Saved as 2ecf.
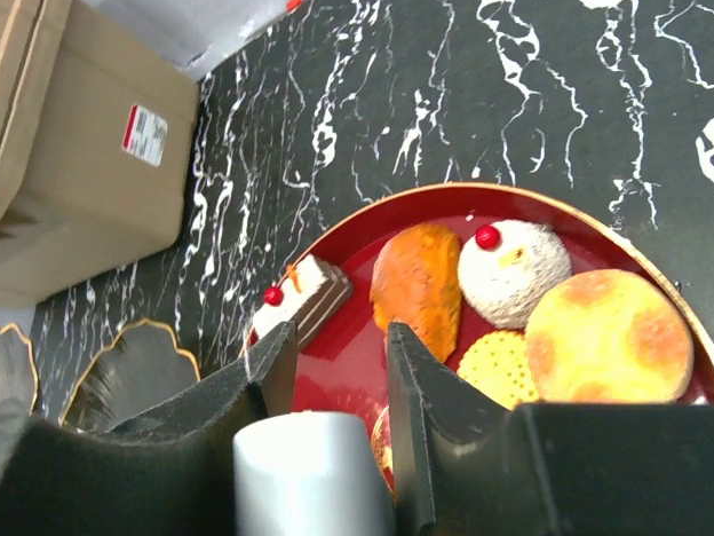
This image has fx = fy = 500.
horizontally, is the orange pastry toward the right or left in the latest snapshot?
Right.
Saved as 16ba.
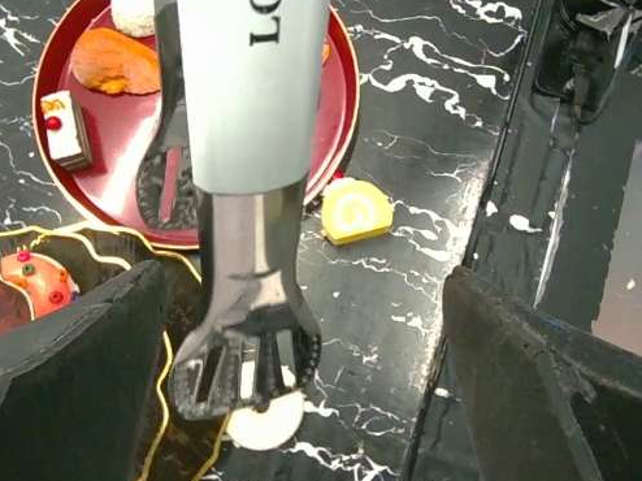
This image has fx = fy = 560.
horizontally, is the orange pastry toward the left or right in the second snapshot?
Left.
